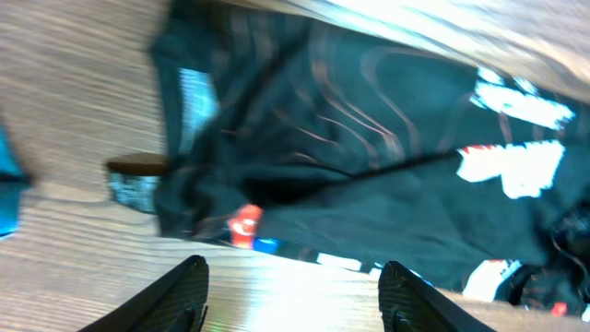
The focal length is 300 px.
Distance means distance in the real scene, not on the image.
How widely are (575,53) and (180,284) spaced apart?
0.215 meters

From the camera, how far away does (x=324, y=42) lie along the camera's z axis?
0.454ft

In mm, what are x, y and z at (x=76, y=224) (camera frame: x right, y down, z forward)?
(-159, 42, 214)

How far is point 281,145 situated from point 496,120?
0.115 meters

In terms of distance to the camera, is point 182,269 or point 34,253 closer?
point 182,269

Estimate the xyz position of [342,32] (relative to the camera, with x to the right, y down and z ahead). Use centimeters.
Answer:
(2.2, -6.2, 13.8)

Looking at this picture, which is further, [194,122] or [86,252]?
[86,252]

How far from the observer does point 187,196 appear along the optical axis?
18.2cm

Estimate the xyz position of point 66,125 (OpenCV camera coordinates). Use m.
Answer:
(-0.137, -0.024, 0.177)

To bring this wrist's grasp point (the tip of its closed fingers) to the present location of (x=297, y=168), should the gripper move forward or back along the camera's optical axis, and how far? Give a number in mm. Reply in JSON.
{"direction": "forward", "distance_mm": 76}

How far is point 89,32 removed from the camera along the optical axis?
152 mm

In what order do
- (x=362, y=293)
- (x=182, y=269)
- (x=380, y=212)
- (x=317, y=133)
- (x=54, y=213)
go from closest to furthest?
(x=182, y=269)
(x=317, y=133)
(x=380, y=212)
(x=54, y=213)
(x=362, y=293)

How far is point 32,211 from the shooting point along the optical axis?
20.9 centimetres

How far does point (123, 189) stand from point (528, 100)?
236 mm

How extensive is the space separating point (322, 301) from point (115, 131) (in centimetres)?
20.5

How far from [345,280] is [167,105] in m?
0.187

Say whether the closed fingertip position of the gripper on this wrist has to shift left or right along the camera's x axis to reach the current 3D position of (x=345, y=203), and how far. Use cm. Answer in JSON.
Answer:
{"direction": "right", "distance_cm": 3.0}

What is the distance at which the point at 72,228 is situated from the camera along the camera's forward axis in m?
0.216

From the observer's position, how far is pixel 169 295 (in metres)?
0.069

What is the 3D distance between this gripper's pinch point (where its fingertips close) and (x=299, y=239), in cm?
11.1

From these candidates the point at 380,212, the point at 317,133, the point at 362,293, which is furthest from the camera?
the point at 362,293

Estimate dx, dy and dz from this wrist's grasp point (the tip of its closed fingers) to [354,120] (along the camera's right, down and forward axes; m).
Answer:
(0.032, -0.058, 0.065)

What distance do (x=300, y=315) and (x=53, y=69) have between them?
254mm

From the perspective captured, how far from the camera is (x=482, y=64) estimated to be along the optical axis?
6.29 inches

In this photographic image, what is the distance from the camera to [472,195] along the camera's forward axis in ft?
0.600

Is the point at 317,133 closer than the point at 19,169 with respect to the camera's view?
Yes

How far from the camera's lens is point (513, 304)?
247 mm
